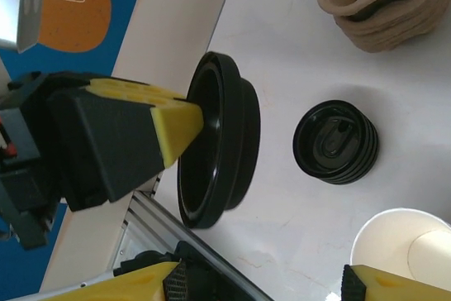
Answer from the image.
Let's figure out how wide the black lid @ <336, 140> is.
0.095 m
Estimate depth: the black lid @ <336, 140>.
0.369 m
